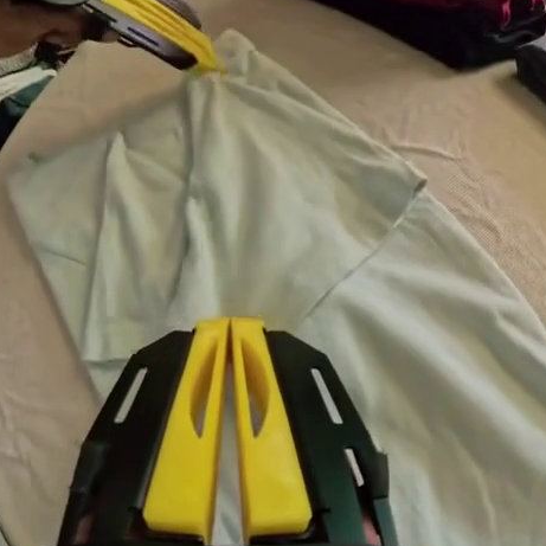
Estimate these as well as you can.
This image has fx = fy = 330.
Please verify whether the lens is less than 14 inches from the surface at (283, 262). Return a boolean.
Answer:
true
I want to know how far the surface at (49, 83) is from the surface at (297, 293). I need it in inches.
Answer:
about 17.5 inches
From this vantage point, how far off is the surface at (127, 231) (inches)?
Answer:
about 8.7 inches
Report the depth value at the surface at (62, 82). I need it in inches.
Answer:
about 13.6 inches
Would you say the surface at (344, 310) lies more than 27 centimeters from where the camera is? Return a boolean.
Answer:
false
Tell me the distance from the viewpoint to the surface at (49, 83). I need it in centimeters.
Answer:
about 35.1 centimeters
